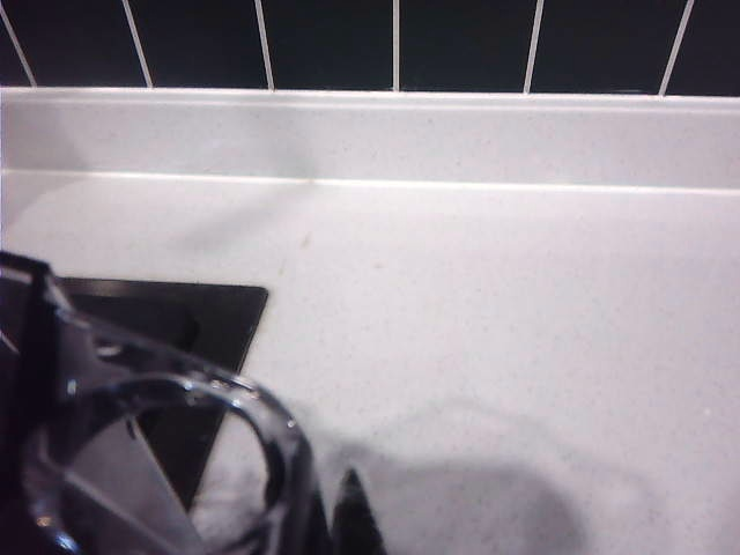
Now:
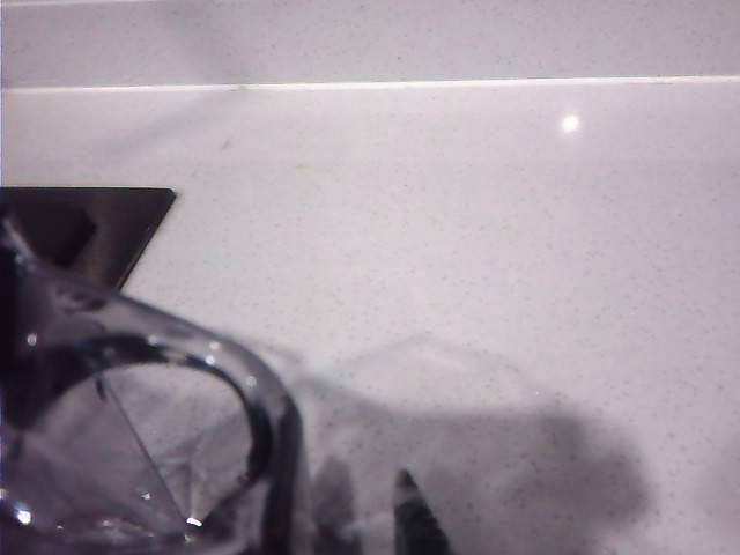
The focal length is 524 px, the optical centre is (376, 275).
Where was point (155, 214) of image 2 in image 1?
[253, 314]
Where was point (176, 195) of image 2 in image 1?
[268, 294]
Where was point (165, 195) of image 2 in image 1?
[260, 294]
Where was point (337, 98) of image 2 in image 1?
[401, 196]
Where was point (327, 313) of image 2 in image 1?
[427, 422]
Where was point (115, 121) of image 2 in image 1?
[197, 212]
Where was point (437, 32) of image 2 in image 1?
[497, 144]
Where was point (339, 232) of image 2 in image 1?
[424, 337]
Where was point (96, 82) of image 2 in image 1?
[175, 171]
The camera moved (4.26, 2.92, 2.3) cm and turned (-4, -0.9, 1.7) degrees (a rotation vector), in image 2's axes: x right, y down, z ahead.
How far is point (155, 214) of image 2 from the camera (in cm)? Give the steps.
Match in image 1: (253, 314)
Lens distortion: small
With the camera's turn undone = (253, 314) rotated by (4, 0.9, -1.7) degrees = (263, 281)
Disparity in x = 263 - 155 = 108 px
Pixels from centre = 263 - 376 = -113 px
Depth = (focal length × move right - pixels from centre × move ahead) / disparity = (524 × 4.26 - (-113) × 2.3) / 108 = (2232.24 - (-259.9)) / 108 = 2492.14 / 108 = 23.1 cm
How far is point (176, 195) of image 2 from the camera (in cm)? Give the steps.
Match in image 1: (268, 294)
Lens distortion: small
With the camera's turn undone = (268, 294) rotated by (4, 0.9, -1.7) degrees = (277, 260)
Disparity in x = 277 - 176 = 101 px
Pixels from centre = 277 - 376 = -99 px
Depth = (focal length × move right - pixels from centre × move ahead) / disparity = (524 × 4.26 - (-99) × 2.3) / 101 = (2232.24 - (-227.7)) / 101 = 2459.94 / 101 = 24.4 cm
